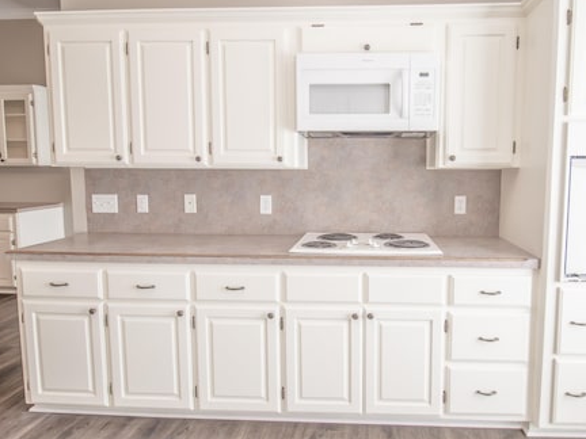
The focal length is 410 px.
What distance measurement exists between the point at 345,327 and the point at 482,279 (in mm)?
723

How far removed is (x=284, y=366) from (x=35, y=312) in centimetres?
134

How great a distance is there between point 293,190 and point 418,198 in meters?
0.80

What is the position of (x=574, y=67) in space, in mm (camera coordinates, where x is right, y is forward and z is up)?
(1285, 1681, 698)

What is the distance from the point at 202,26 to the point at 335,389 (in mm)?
2076

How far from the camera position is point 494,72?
2043mm

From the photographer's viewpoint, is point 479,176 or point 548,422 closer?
point 548,422

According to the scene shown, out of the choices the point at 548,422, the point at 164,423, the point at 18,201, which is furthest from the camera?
the point at 18,201

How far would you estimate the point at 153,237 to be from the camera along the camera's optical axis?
2.67 m

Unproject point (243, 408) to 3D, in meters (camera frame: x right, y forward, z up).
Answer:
(-0.24, 2.24, -0.98)

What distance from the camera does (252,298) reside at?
214 centimetres

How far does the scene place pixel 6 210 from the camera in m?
4.50

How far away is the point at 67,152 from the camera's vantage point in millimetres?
2553

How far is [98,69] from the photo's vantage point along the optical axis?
8.00ft

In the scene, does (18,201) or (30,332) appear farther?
(18,201)

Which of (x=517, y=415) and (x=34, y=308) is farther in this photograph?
(x=34, y=308)

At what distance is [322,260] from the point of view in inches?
80.6

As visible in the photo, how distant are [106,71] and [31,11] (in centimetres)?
334

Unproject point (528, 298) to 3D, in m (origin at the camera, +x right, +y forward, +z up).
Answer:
(1.17, 1.91, -0.39)

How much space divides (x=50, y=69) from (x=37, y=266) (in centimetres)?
111

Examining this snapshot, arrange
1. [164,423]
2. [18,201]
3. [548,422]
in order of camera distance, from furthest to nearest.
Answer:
[18,201] > [164,423] > [548,422]

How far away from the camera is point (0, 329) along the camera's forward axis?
3884 millimetres

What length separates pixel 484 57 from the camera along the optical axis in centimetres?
204
